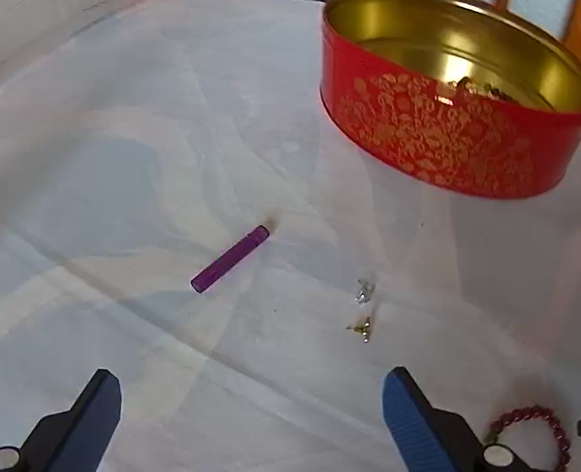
Estimate depth: point 162,342.
Answer: Roughly 21.9 cm
Tell me if point 115,58 is nearer to the camera than 80 cm. Reply YES or NO.
Answer: YES
More than 40 cm between the camera and point 336,111? Reply YES or NO.
Answer: NO
Check which of point 19,274 and point 129,402 is farther from the camera.
Answer: Point 19,274
